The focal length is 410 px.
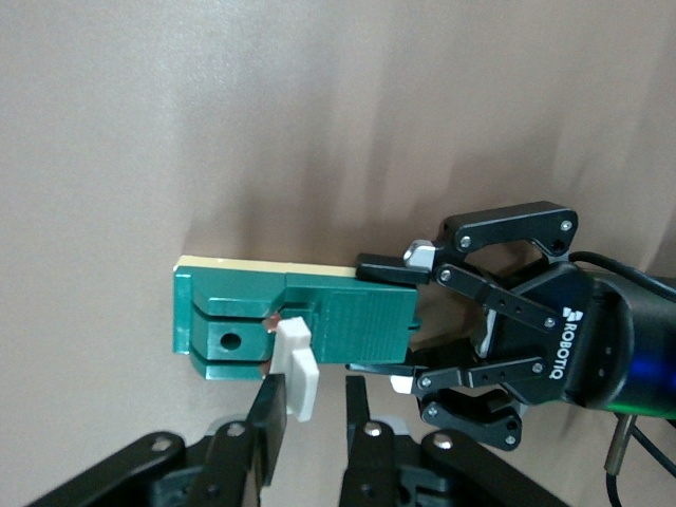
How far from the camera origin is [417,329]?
21.4 centimetres

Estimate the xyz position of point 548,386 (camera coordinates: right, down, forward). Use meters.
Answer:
(0.111, 0.070, 0.216)

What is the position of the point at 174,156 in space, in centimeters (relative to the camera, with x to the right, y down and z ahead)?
(-7.9, -4.7, 19.3)

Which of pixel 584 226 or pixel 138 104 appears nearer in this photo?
pixel 138 104

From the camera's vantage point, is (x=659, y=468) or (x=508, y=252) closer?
(x=508, y=252)

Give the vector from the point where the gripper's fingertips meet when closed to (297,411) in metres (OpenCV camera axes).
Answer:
(-0.006, 0.001, -0.005)

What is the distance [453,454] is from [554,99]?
0.196 m

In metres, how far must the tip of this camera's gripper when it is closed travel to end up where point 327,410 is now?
0.096

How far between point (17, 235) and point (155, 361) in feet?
0.298

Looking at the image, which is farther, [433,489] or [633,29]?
[633,29]

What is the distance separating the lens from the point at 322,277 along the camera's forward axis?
0.204 meters

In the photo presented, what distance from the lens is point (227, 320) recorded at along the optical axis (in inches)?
6.87

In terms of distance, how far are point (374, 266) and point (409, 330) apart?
0.127 feet

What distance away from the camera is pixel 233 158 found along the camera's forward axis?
0.198m

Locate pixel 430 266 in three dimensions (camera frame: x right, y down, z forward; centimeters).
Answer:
(4.5, 0.6, 20.5)

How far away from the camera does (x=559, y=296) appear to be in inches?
7.99

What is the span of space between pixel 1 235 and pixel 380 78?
194 millimetres

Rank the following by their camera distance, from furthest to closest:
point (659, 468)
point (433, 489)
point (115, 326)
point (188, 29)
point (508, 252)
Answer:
point (659, 468) > point (508, 252) > point (115, 326) > point (188, 29) > point (433, 489)

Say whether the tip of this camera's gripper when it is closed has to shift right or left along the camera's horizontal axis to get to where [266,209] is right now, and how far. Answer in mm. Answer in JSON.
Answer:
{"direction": "left", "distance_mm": 27}

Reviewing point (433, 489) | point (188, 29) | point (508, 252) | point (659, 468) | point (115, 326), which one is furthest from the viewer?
point (659, 468)

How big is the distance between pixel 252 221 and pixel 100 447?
0.524 feet

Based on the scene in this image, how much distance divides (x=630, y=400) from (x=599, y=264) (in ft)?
0.222

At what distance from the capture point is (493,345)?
8.36 inches

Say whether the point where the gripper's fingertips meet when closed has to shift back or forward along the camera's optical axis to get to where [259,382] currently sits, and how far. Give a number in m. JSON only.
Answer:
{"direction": "forward", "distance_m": 0.074}

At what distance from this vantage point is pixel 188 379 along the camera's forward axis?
0.752 ft

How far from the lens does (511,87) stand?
21.1cm

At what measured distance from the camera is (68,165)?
0.609 ft
